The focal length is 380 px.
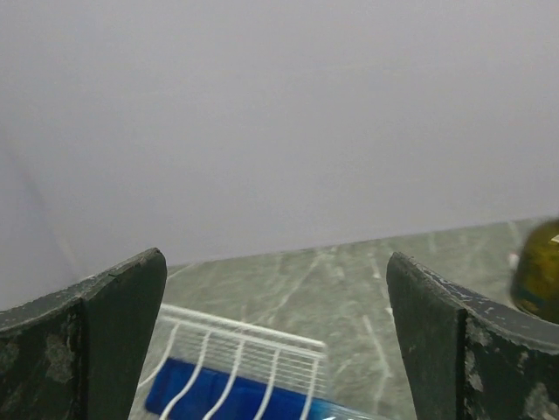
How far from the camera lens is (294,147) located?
0.597 metres

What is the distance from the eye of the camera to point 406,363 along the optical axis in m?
0.124

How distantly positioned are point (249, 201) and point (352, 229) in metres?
0.194

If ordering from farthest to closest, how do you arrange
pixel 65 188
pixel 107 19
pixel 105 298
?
pixel 65 188
pixel 107 19
pixel 105 298

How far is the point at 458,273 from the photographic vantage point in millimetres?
598

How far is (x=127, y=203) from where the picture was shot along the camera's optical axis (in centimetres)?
64.2

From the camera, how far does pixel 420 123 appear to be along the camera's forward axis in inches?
22.91

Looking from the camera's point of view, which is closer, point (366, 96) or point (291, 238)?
point (366, 96)

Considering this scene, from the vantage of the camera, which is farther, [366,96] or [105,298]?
[366,96]

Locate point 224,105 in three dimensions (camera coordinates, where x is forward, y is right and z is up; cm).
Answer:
(55.9, -8.1, 15.4)

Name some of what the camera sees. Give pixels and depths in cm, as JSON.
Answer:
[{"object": "blue bottle", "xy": [228, 398], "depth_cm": 37.8}, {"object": "rack", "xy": [245, 346], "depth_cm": 39.2}]

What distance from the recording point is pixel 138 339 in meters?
0.122

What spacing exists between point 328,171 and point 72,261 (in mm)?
494

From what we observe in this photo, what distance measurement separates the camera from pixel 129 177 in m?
0.616

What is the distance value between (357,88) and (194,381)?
44.0 cm

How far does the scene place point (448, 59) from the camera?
1.745 feet

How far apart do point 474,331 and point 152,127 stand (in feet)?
1.860

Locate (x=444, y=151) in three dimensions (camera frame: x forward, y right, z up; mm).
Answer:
(608, 270, 95)
